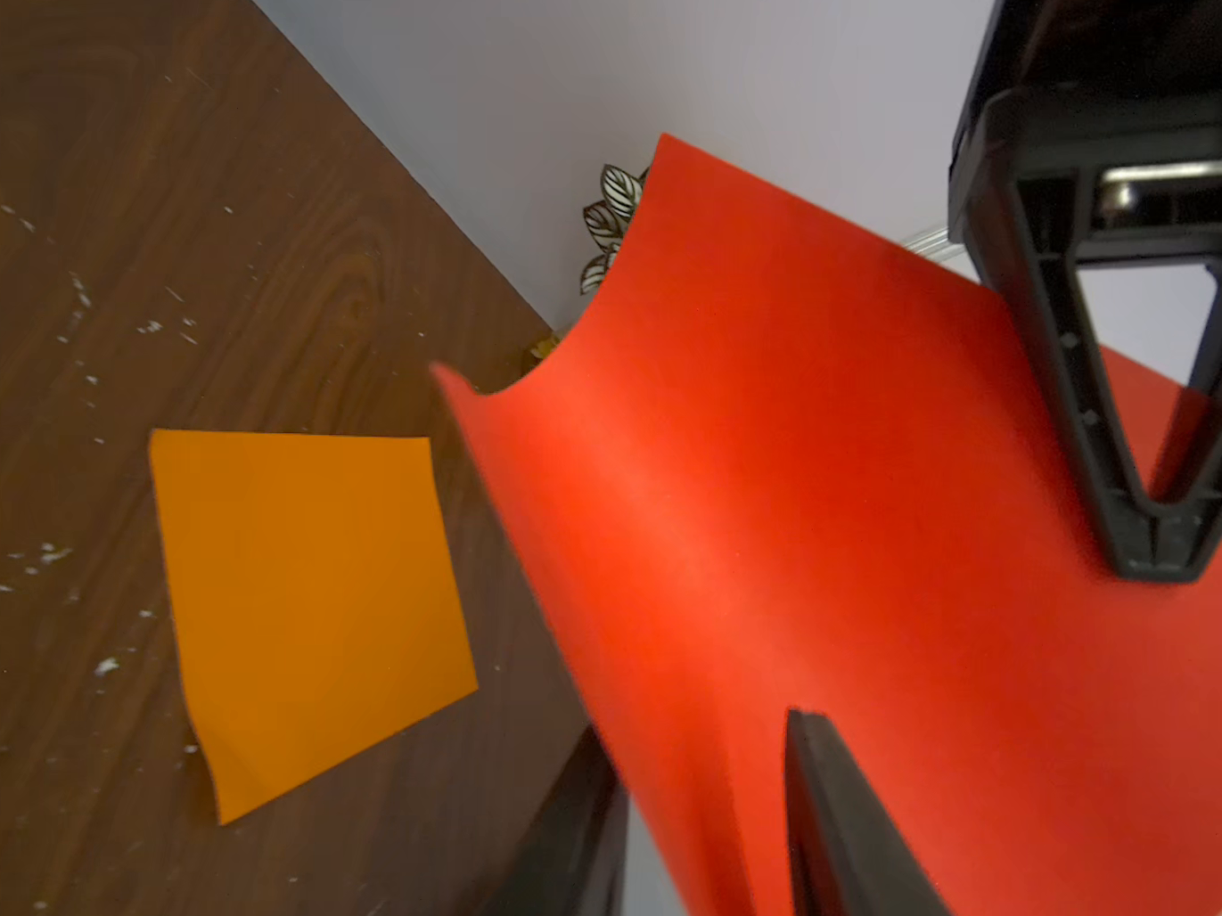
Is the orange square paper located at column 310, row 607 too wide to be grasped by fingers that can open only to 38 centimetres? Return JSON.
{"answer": false}

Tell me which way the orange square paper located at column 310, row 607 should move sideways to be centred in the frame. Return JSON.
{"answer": "right"}

